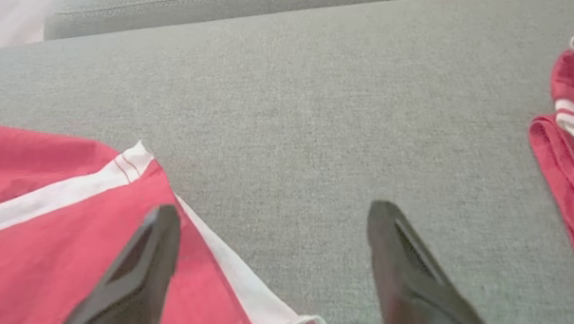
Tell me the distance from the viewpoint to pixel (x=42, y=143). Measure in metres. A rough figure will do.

approx. 0.25 metres

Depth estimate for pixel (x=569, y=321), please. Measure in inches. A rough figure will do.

approx. 7 inches

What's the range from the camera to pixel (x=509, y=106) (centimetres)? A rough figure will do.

approx. 27 centimetres

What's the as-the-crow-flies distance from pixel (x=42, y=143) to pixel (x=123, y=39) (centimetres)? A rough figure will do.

approx. 21 centimetres

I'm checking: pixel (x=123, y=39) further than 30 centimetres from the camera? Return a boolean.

true

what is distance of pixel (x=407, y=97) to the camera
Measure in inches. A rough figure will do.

approx. 11 inches

